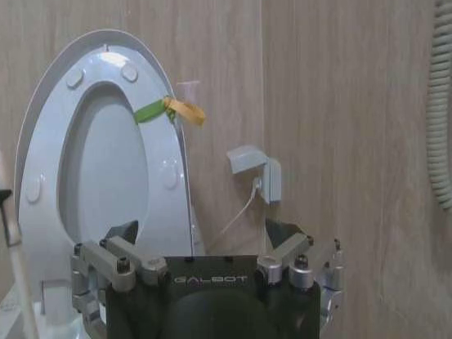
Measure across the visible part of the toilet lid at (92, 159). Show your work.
Real size ≈ 36.8 cm
Edges: (15, 174), (183, 142)
Apparent size = √((183 − 15)² + (174 − 142)²) = 171 px
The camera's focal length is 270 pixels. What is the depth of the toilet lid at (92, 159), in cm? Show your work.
Depth = focal length × real size ÷ apparent size = 270 × 36.8 ÷ 171 = 58.1 cm
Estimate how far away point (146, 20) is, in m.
0.88
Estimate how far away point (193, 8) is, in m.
0.89
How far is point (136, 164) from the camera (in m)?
0.63
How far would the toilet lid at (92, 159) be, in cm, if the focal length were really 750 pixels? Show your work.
Depth = focal length × real size ÷ apparent size = 750 × 36.8 ÷ 171 = 161.4 cm
